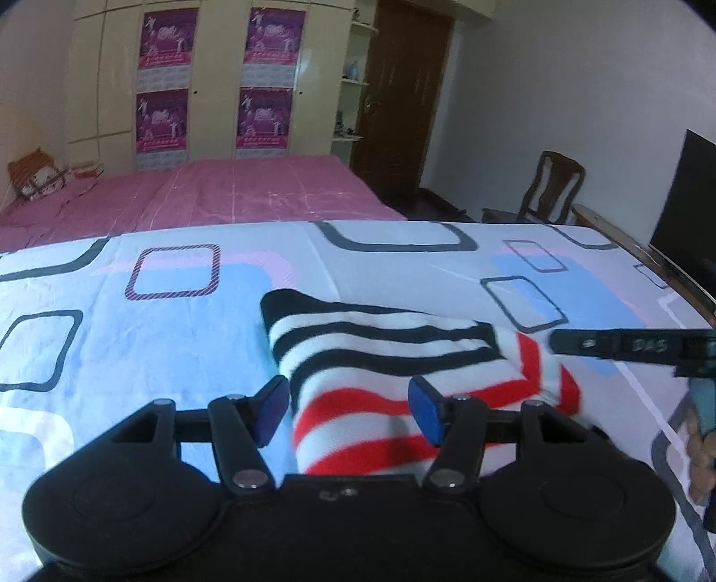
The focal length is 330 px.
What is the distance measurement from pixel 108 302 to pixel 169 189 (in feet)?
3.871

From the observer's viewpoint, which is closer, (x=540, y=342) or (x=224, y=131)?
(x=540, y=342)

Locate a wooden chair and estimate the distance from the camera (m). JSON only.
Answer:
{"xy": [551, 188], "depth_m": 1.946}

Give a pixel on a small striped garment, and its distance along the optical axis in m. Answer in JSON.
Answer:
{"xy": [385, 372], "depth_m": 0.203}

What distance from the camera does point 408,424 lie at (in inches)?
6.70

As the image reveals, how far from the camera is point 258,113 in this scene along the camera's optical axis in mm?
2025

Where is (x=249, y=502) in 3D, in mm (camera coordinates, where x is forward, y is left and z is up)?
(53, 19, -37)

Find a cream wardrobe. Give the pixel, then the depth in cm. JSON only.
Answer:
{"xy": [210, 76], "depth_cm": 172.4}

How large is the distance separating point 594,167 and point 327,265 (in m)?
2.193

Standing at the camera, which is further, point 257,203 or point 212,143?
point 212,143

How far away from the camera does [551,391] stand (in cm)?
22.9

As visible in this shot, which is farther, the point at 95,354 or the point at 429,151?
the point at 429,151

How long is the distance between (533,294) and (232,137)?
229.6 centimetres

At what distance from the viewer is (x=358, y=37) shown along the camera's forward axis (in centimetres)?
212.9

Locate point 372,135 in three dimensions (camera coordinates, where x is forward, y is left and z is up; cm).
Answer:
(287.1, -20.3, 159.0)

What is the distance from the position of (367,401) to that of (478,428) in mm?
100

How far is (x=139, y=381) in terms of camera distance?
0.700 ft

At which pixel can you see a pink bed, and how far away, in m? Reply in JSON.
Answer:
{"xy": [215, 188], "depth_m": 1.230}

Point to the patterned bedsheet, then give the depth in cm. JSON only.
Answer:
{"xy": [157, 323], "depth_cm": 26.7}

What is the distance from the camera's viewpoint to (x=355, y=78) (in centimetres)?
237.0

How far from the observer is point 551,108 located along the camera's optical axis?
179.3cm

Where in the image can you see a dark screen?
[689,202]

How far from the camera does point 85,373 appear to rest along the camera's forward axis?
0.668 feet
